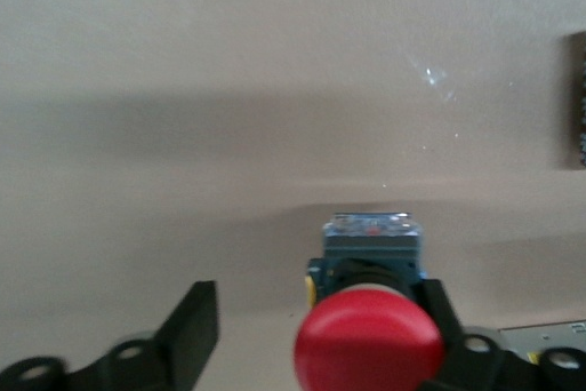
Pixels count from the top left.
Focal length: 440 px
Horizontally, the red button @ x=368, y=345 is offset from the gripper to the right.
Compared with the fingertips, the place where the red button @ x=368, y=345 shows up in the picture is lower.
